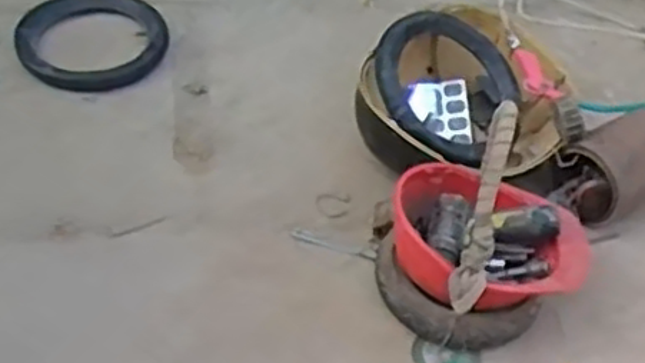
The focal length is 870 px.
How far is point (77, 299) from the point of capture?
1.273 meters

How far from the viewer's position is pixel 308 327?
1.217 meters

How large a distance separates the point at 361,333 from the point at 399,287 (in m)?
0.088

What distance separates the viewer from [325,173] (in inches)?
56.03

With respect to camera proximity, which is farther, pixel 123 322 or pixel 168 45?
pixel 168 45

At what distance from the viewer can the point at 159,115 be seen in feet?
5.175

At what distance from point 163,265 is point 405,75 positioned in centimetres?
54.5

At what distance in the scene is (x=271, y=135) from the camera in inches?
59.32

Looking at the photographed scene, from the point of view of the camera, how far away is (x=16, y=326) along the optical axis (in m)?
1.233

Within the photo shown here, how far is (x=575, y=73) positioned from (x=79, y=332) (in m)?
1.068

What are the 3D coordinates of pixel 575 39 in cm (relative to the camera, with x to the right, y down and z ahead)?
(50.4, -28.3, 172.0)

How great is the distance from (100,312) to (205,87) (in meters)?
0.515

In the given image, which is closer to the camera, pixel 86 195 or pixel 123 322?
pixel 123 322

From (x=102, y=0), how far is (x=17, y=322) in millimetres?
734

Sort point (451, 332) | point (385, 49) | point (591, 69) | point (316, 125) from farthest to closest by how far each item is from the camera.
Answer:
point (591, 69)
point (316, 125)
point (385, 49)
point (451, 332)

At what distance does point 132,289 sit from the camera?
128.4cm

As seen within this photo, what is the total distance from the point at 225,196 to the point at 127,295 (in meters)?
0.259

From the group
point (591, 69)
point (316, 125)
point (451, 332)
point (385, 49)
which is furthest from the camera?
point (591, 69)

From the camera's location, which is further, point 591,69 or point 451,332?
point 591,69

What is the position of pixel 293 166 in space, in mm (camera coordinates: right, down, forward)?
(-48, -25, 1447)

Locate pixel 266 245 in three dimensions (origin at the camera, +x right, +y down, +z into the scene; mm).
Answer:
(-85, 97, 1317)

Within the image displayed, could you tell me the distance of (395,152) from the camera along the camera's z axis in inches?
54.18

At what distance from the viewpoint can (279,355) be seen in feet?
3.922
